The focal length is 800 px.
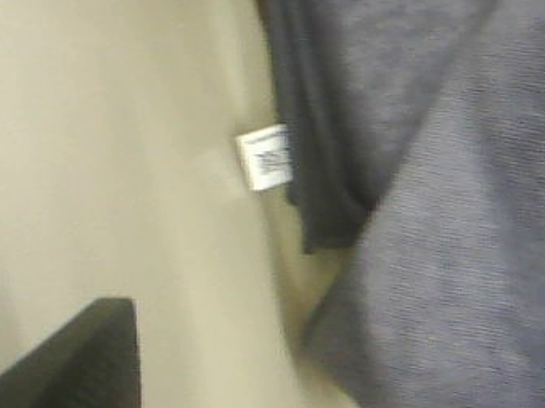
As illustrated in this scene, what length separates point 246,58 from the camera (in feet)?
1.23

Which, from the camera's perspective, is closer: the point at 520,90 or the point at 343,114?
the point at 520,90

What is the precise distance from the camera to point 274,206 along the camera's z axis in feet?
1.22

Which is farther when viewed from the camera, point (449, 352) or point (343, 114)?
point (343, 114)

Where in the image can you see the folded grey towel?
(479, 155)

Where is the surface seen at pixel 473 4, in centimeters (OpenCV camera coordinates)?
(8.5, -8.5, 33.0)

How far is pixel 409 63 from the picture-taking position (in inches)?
13.35

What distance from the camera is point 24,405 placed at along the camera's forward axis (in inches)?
3.56

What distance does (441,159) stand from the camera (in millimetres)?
308

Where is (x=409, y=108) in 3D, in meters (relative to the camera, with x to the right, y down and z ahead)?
(0.058, -0.041, 0.338)

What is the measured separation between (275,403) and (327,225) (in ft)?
0.25

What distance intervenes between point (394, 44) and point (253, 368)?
14.9 cm

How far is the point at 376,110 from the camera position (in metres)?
0.34

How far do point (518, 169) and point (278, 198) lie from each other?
122 mm

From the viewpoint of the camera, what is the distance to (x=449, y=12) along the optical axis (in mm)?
333

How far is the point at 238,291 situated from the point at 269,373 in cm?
3.7

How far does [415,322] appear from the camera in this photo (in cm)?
31.4

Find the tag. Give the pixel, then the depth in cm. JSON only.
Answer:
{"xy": [264, 155], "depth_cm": 36.7}

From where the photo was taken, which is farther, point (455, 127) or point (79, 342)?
point (455, 127)
